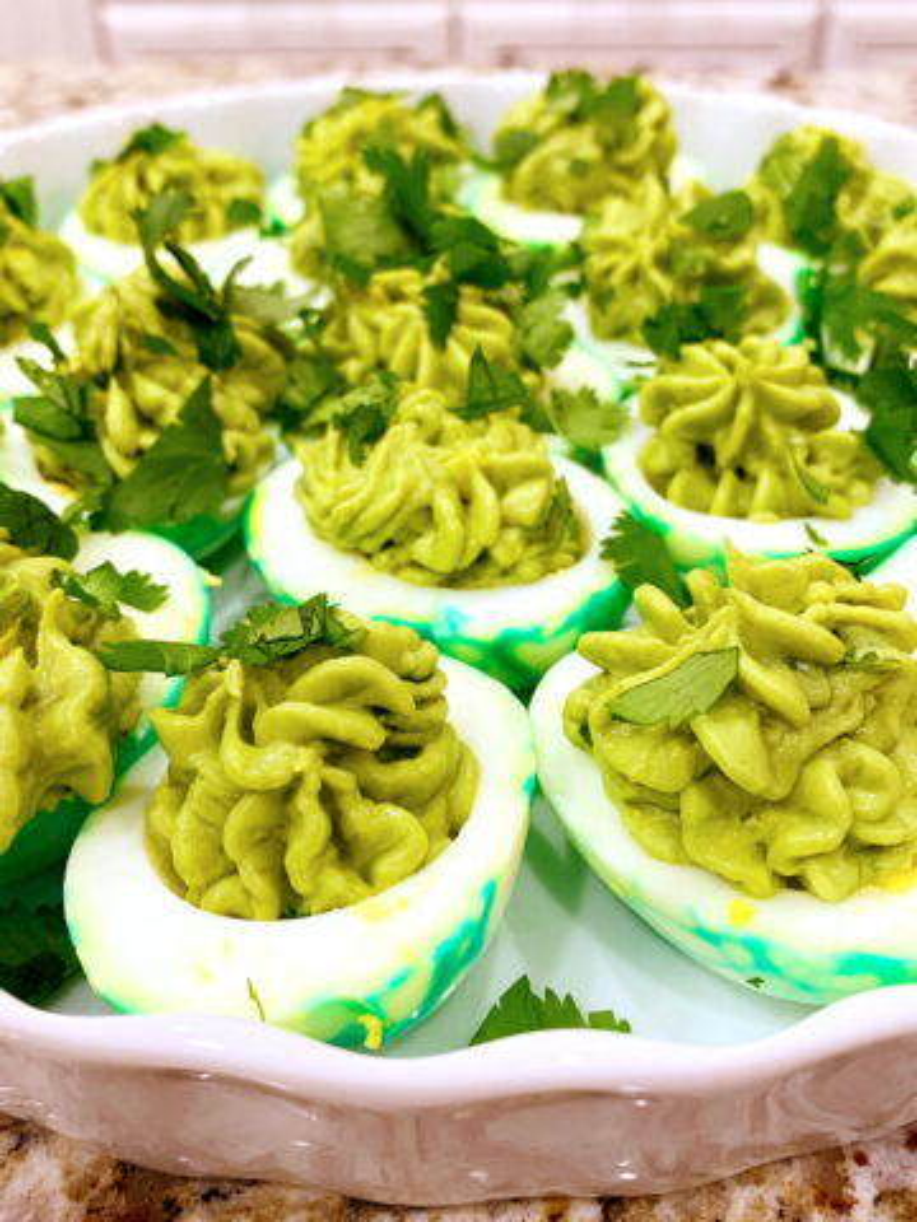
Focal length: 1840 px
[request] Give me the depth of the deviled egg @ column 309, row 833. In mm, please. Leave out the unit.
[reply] 194
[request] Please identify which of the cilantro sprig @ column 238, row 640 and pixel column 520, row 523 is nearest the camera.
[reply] cilantro sprig @ column 238, row 640
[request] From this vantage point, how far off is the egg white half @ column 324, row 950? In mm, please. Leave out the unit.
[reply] 192
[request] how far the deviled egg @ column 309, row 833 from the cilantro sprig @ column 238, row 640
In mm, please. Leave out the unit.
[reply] 23
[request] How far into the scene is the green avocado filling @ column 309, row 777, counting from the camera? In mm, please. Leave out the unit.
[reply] 196
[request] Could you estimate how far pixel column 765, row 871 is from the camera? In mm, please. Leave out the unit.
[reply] 197
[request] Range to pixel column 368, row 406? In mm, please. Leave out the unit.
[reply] 251
